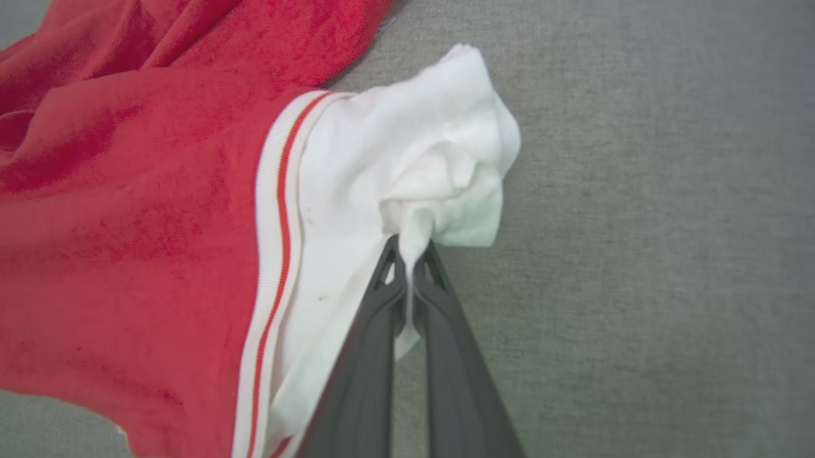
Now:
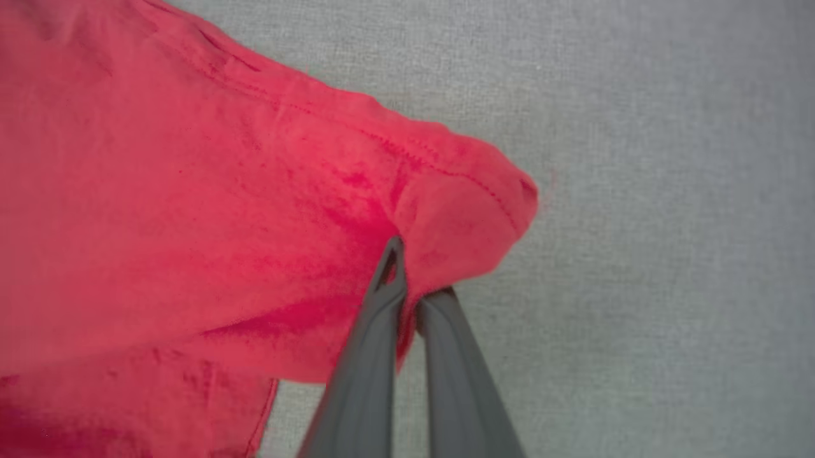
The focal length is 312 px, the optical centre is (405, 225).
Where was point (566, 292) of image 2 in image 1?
[693, 161]
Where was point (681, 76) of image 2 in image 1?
out of view
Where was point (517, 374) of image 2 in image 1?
[641, 264]
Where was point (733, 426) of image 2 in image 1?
out of view
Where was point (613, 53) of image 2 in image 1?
out of view
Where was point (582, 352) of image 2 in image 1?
[729, 237]
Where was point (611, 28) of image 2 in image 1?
out of view
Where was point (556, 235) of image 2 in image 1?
[668, 97]
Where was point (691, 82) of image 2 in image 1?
out of view
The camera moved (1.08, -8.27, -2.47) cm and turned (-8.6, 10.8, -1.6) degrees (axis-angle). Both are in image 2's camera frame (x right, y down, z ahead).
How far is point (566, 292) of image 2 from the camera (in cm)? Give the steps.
Match in image 1: (693, 161)
Lens distortion: too large to triangulate
Depth ≈ 17.1 cm
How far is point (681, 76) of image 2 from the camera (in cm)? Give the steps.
Match in image 1: out of view, so can't triangulate
Depth ≈ 18.8 cm
